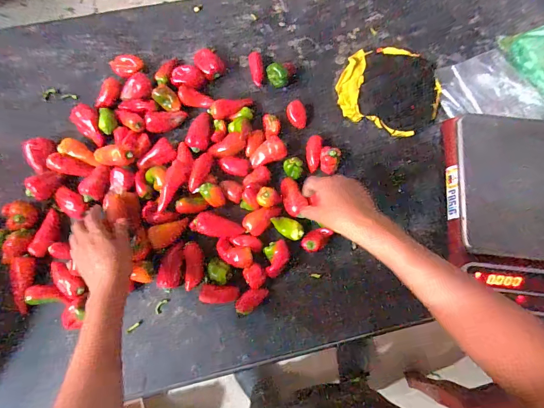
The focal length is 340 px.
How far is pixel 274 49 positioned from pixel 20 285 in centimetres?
62.1

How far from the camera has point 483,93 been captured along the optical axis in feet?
2.201

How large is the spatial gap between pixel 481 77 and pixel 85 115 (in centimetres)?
76.1

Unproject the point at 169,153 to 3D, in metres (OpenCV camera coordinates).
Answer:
(-0.180, -0.090, 0.598)

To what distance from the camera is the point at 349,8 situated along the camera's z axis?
719mm

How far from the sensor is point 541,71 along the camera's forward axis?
25.34 inches

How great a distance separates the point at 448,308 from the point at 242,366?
32.2cm

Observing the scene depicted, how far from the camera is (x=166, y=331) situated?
0.550 metres

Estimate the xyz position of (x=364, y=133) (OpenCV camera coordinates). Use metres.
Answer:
(0.180, -0.137, 0.659)

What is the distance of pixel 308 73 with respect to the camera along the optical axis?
0.690 meters

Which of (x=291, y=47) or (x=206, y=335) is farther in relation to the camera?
(x=291, y=47)

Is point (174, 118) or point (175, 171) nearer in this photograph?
point (175, 171)

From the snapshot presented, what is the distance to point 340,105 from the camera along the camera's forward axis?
66.8 centimetres

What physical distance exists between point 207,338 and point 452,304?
1.203ft

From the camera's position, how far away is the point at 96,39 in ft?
2.149

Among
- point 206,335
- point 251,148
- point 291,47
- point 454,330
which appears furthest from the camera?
point 291,47

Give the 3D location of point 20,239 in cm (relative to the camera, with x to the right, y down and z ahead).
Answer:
(-41.1, 5.8, 55.6)

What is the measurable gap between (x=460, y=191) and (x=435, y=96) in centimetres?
23.7

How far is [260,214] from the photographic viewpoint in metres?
0.567

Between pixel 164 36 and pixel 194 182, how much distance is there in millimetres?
321

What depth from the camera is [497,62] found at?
662mm

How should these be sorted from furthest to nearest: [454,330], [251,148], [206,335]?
[251,148]
[206,335]
[454,330]
